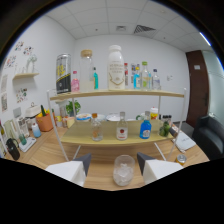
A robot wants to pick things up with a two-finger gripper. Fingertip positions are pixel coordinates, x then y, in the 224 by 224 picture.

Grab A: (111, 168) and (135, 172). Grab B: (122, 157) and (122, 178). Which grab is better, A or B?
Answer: A

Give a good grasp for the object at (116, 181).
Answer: [[111, 166], [137, 167]]

